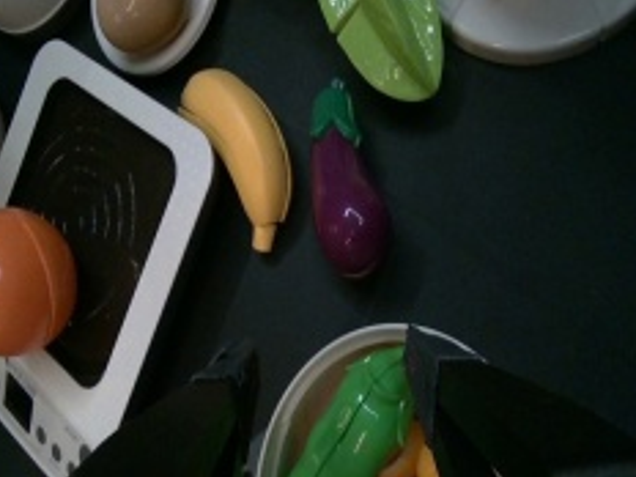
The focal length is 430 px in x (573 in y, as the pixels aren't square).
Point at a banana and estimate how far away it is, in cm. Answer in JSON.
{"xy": [234, 146], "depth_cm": 23.9}
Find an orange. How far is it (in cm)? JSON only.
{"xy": [9, 278], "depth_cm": 21.3}
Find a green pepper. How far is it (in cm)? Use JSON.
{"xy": [385, 15], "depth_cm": 21.0}
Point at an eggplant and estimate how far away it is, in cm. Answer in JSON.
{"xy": [344, 206], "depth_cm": 20.5}
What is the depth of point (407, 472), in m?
0.20
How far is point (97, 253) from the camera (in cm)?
25.4
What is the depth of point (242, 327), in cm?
25.3
